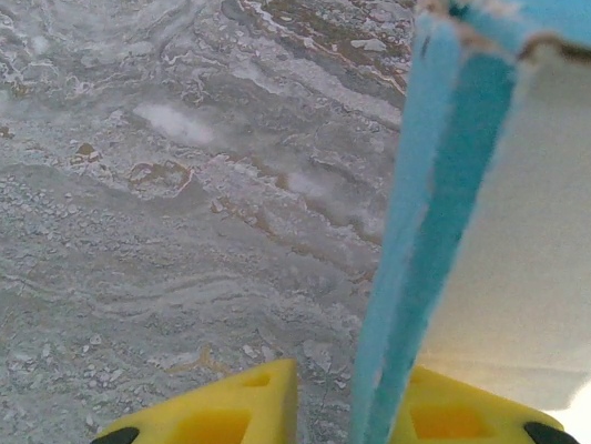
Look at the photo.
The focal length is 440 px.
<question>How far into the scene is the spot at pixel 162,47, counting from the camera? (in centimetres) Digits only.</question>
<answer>19.2</answer>
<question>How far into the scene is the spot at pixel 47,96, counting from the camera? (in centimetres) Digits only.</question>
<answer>17.5</answer>
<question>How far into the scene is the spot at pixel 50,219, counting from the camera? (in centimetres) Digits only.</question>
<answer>15.2</answer>
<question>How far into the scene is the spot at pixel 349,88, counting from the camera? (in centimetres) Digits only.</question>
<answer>18.9</answer>
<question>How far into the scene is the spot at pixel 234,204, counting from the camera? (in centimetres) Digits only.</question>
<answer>15.9</answer>
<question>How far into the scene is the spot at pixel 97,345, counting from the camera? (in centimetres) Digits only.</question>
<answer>13.5</answer>
